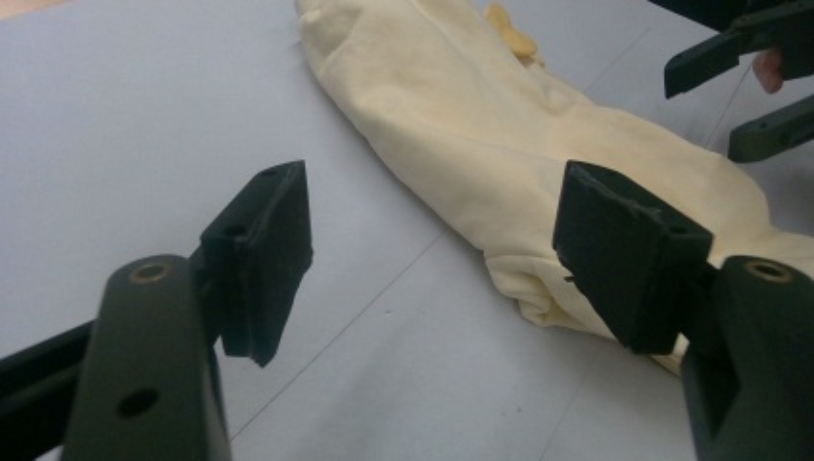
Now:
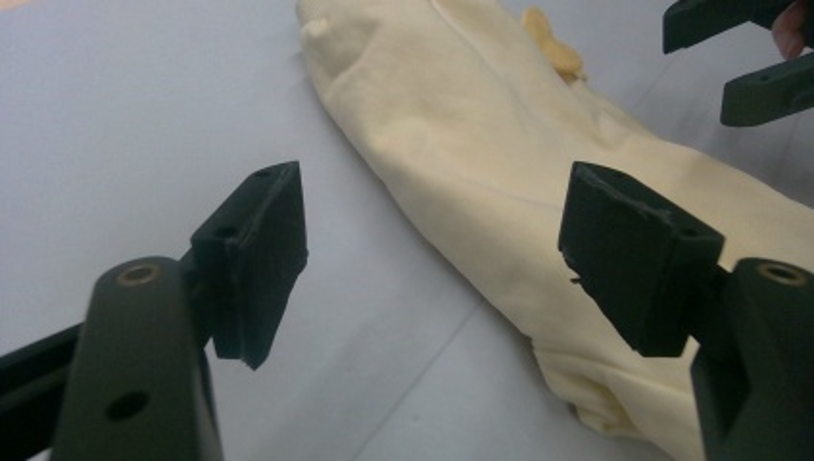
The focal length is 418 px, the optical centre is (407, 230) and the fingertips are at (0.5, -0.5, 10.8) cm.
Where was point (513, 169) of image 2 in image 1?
[471, 123]
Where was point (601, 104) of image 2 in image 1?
[553, 82]
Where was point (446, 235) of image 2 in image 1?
[414, 173]
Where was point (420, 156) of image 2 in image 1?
[394, 112]
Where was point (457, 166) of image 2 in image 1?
[424, 119]
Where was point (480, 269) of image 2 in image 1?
[441, 198]
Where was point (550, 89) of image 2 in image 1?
[507, 67]
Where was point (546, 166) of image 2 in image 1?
[502, 123]
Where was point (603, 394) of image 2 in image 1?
[536, 284]
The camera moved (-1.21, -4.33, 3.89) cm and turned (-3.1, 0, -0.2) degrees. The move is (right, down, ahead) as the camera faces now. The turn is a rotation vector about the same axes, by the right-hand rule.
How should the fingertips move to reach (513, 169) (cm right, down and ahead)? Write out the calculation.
Same point in image 1: (471, 123)
Lens distortion: small
Without the rotation = (471, 123) rotated by (3.1, 0, 0.2) degrees = (472, 99)
Disparity in y = 99 - 169 = -70 px
Pixels from centre = 99 - 230 = -131 px
Depth = (focal length * move down - pixels from centre * move ahead) / disparity = (418 * (-4.33) - (-131) * 3.89) / (-70) = (-1809.94 - (-509.59)) / (-70) = -1300.35 / (-70) = 18.6 cm
Right of the camera = (x - centre x) * depth / focal length = (513 - 407) * 18.6 / 418 = 4.7 cm
Down from the camera = (y - centre y) * depth / focal length = (169 - 230) * 18.6 / 418 = -2.7 cm
From the fingertips = (right, down, depth) - fingertips = (4.7, -2.7, 18.6) - (0.5, -0.5, 10.8) = (4.2, -2.2, 7.8) cm
Between the fingers? no
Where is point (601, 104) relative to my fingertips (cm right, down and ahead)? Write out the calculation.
Same point in image 1: (553, 82)
Lens distortion: small
Without the rotation = (553, 82) rotated by (3.1, 0, 0.2) degrees = (557, 57)
Disparity in y = 57 - 104 = -47 px
Pixels from centre = 57 - 230 = -173 px
Depth = (focal length * move down - pixels from centre * move ahead) / disparity = (418 * (-4.33) - (-173) * 3.89) / (-47) = (-1809.94 - (-672.97)) / (-47) = -1136.97 / (-47) = 24.2 cm
Right of the camera = (x - centre x) * depth / focal length = (601 - 407) * 24.2 / 418 = 11.2 cm
Down from the camera = (y - centre y) * depth / focal length = (104 - 230) * 24.2 / 418 = -7.3 cm
From the fingertips = (right, down, depth) - fingertips = (11.2, -7.3, 24.2) - (0.5, -0.5, 10.8) = (10.7, -6.8, 13.4) cm
Between the fingers? no
